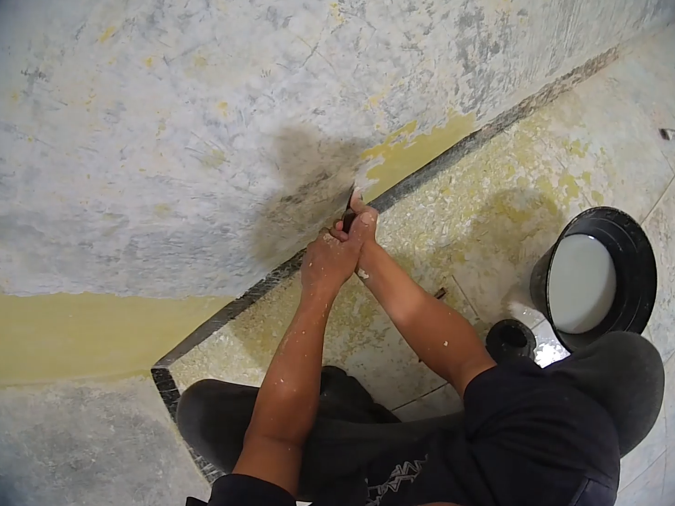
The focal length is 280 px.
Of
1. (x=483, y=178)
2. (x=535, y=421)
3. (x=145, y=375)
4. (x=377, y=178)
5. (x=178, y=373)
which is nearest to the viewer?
(x=535, y=421)

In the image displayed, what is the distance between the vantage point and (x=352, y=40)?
0.685ft

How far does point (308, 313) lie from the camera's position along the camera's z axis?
379 millimetres

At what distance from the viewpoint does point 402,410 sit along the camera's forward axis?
600mm

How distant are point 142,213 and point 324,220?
0.34 metres

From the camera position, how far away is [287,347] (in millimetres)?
360

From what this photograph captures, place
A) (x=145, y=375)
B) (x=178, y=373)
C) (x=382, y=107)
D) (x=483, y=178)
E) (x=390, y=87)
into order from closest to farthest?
1. (x=390, y=87)
2. (x=382, y=107)
3. (x=483, y=178)
4. (x=145, y=375)
5. (x=178, y=373)

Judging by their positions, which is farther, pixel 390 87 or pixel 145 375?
pixel 145 375

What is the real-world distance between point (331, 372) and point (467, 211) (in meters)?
0.50

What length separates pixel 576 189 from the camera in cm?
47.6

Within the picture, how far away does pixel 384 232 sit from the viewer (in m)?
0.65

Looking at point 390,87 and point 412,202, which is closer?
point 390,87

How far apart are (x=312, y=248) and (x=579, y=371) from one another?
400 mm

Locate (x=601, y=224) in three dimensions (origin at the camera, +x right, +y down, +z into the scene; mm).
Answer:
(435, -45, 309)

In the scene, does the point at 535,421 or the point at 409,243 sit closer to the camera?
the point at 535,421

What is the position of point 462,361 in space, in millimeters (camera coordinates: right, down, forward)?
(173, 151, 344)

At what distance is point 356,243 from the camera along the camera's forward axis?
1.384ft

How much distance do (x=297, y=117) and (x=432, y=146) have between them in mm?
303

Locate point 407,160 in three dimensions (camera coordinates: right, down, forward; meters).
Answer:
(0.126, -0.167, 0.481)

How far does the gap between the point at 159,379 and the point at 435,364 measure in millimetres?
1034

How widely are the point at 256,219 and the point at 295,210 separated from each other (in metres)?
0.07

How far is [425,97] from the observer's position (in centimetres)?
33.3

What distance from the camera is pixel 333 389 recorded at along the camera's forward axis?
606 millimetres
